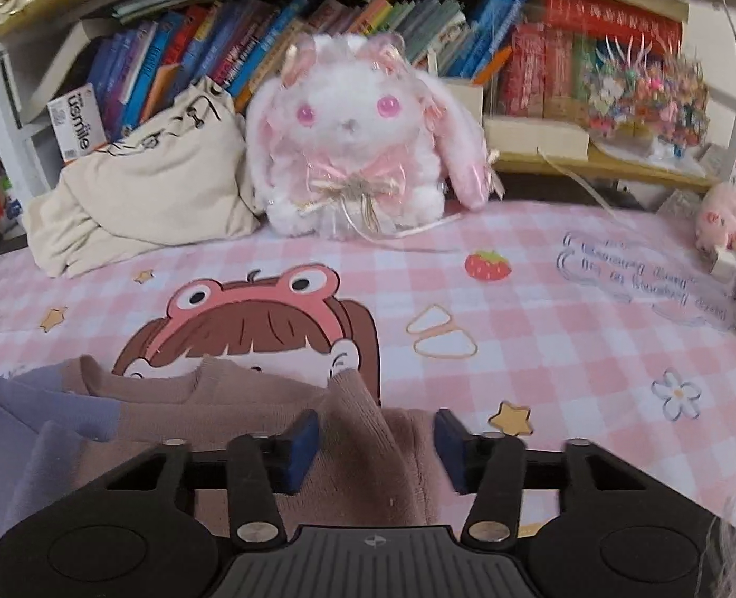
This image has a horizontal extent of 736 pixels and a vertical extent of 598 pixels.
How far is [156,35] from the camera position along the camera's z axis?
340 mm

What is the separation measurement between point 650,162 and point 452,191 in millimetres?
286

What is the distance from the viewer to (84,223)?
361 mm

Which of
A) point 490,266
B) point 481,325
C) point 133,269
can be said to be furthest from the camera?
point 133,269

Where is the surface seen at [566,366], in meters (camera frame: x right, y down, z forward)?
(0.126, 0.041, 0.225)

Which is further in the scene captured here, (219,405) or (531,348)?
(531,348)

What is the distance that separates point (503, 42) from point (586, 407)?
14.55 inches

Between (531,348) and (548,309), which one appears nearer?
(531,348)

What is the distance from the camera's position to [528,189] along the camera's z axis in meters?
0.39

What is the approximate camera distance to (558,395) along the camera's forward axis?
20.9 cm

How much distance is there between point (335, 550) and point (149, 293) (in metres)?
0.32

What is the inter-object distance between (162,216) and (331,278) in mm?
199

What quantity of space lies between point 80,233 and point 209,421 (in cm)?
33.9

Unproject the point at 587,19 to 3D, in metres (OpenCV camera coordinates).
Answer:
(0.244, -0.321, 0.308)

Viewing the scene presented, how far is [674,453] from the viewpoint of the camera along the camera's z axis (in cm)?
16.7

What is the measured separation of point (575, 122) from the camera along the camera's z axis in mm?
382

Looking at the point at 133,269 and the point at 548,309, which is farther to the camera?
the point at 133,269

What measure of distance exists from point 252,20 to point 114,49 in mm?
197

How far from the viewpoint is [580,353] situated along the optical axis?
230mm

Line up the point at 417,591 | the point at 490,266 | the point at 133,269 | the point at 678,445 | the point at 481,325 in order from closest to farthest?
1. the point at 417,591
2. the point at 678,445
3. the point at 481,325
4. the point at 490,266
5. the point at 133,269

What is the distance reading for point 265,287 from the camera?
0.30 meters

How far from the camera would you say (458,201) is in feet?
1.24

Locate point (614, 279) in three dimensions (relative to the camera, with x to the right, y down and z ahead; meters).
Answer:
(0.206, -0.019, 0.284)
